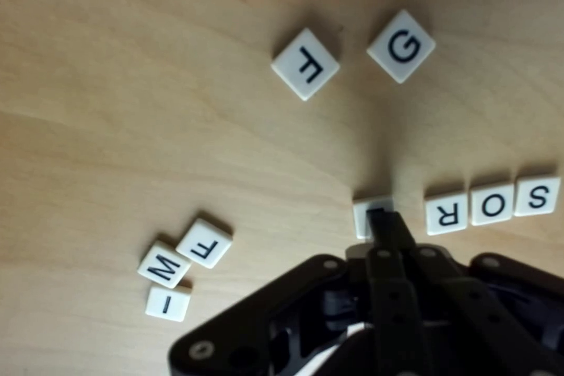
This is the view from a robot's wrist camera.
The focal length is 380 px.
gripper aperture needed for the white tile at (x=306, y=66) in inches? Number only.
=> 0.7
What's the range from the camera to the white tile at (x=306, y=66) in inches? Number only.
=> 5.5
